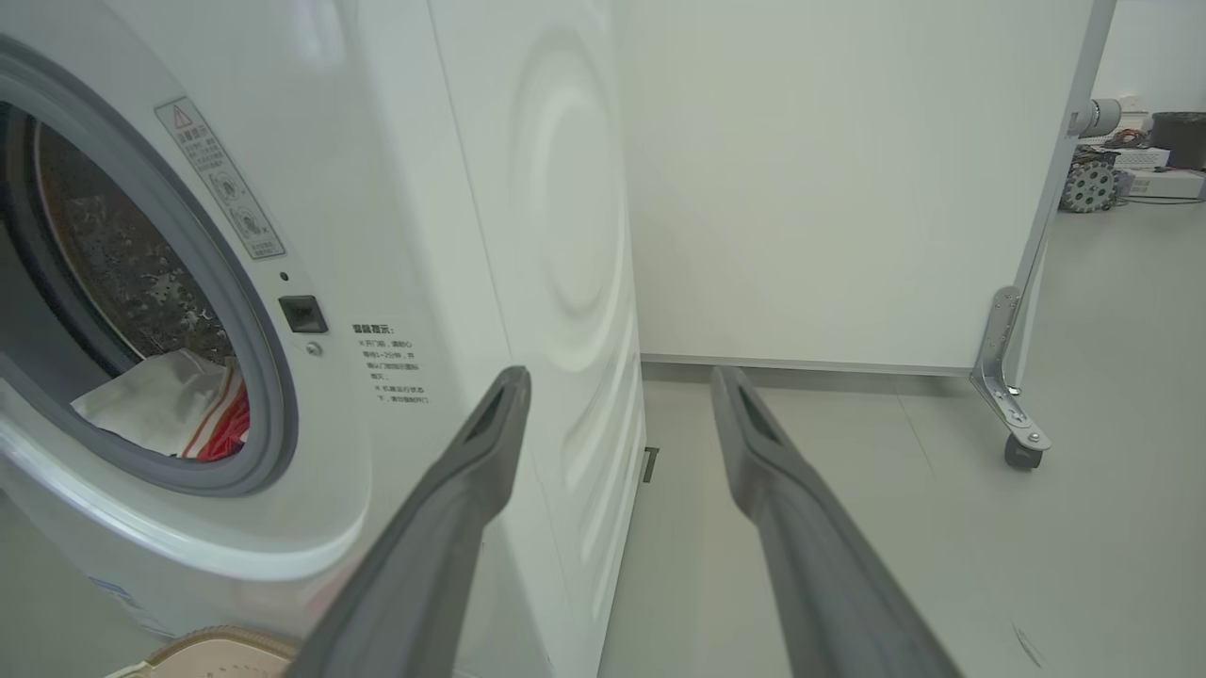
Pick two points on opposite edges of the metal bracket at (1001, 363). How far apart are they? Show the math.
Physical size ~ 22.6 cm
Edges: (990, 308), (1017, 443)
Size in pixels = sqrt((1017 - 990)**2 + (443 - 308)**2) = 138 px
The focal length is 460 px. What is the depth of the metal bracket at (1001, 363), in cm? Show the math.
Distance = focal length * physical size / size in pixels = 460 * 22.6 / 138 = 75.3 cm
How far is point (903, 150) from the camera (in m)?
0.665
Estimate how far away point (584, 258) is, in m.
0.432
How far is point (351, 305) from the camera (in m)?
0.216
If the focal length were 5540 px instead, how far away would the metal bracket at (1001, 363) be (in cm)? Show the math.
Distance = focal length * physical size / size in pixels = 5540 * 22.6 / 138 = 907.3 cm
